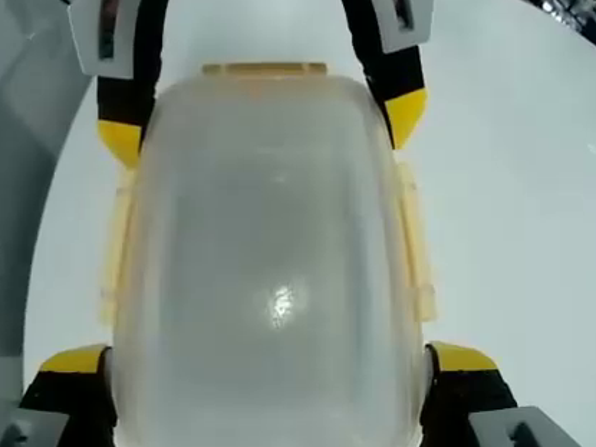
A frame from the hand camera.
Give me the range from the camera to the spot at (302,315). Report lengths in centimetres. Maybe 10.6 centimetres.
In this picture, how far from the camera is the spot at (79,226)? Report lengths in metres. Around 0.171 metres.
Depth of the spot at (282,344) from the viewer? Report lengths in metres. Depth: 0.100 metres.
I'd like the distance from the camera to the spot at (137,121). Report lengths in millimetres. Depth: 110 millimetres.
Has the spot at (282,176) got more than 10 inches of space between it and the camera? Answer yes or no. no
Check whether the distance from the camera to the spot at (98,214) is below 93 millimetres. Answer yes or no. no
